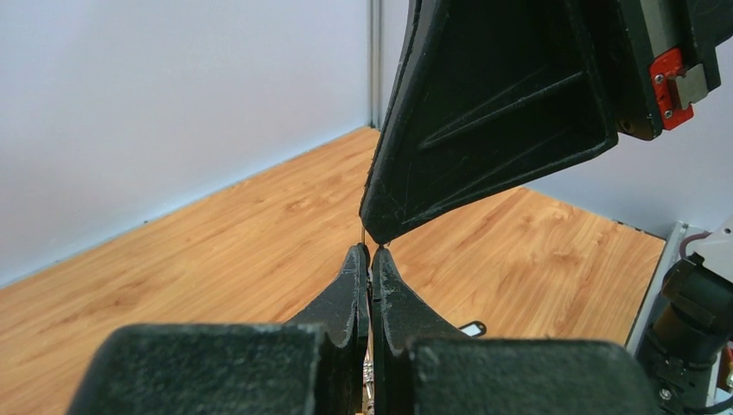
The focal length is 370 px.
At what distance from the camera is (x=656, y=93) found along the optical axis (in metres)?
0.091

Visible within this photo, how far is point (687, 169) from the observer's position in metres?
0.629

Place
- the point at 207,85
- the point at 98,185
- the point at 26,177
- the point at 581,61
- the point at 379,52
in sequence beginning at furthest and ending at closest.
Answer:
the point at 379,52
the point at 207,85
the point at 98,185
the point at 26,177
the point at 581,61

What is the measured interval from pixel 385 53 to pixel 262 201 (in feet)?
1.646

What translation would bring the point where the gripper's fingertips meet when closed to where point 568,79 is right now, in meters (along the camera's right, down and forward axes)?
(0.054, -0.053, -0.049)

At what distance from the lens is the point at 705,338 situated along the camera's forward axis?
1.345 ft

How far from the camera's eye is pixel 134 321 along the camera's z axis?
497 mm

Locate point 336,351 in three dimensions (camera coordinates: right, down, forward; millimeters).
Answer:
(-4, 15, 41)

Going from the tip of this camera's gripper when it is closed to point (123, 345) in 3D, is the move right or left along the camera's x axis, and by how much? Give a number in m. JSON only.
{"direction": "left", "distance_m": 0.022}

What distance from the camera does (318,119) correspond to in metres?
0.907

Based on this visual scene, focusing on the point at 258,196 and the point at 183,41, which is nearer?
the point at 183,41

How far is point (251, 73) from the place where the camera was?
72.9 centimetres

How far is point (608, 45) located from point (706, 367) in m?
0.527

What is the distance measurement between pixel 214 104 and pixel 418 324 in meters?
0.731

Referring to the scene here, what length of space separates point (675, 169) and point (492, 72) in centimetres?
72.7

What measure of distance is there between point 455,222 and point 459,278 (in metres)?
0.139

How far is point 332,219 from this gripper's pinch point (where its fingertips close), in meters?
0.538

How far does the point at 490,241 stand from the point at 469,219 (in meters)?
0.067

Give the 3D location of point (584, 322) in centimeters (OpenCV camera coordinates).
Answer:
(28.5, 15.0, 50.0)

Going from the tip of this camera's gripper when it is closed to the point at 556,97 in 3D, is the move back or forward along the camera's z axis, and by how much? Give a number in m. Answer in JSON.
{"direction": "back", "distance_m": 0.041}

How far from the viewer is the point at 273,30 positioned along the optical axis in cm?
72.8

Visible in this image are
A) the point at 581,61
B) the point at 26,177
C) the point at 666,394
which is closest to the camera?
the point at 581,61

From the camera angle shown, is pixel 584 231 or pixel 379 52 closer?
pixel 584 231

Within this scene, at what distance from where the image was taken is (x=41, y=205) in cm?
56.2

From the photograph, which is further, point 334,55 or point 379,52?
point 379,52

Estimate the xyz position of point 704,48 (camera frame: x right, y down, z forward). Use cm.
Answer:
(7.7, -3.8, 8.6)

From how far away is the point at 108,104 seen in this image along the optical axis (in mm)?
574
